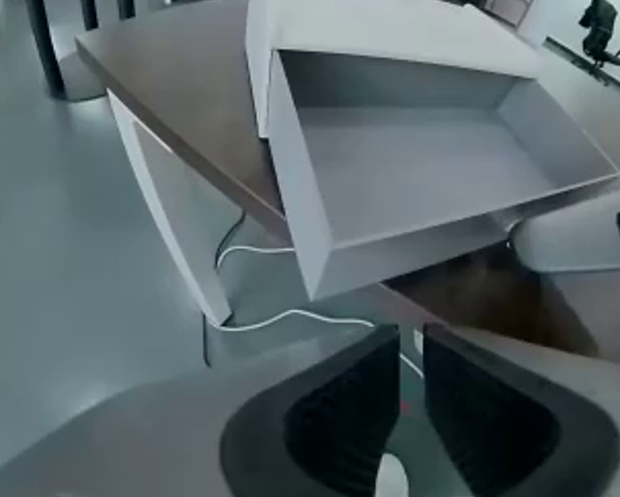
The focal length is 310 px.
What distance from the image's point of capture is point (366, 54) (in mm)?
166

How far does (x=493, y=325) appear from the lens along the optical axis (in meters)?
0.16

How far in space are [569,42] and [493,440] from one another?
5.44 meters

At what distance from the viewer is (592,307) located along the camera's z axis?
168 millimetres

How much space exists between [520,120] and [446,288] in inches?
7.58

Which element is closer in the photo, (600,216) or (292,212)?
(600,216)

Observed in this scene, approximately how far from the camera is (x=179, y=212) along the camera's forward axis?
49.6cm

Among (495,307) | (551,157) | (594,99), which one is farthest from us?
(594,99)

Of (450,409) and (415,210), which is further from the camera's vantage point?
(415,210)

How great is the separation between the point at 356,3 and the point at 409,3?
6.6 cm

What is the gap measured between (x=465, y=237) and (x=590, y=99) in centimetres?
54.1

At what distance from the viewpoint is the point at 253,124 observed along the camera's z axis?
0.737ft

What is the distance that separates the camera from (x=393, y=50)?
0.17 m

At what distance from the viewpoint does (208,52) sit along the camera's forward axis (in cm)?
26.8

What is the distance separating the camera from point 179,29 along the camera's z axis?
285 millimetres

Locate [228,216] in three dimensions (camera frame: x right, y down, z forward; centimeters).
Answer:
(-29.8, -11.0, 117.0)

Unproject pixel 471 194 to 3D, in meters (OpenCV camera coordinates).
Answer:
(0.114, -0.037, 0.198)

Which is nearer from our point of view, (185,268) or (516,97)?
(516,97)

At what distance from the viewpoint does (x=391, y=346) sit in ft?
0.33

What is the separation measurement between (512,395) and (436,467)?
40.16 inches

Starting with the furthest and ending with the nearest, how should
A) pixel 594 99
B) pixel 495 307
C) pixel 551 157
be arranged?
pixel 594 99
pixel 551 157
pixel 495 307

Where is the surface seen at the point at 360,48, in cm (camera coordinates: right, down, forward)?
(2.5, -12.1, 16.3)

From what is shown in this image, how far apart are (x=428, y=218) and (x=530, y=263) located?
0.261ft
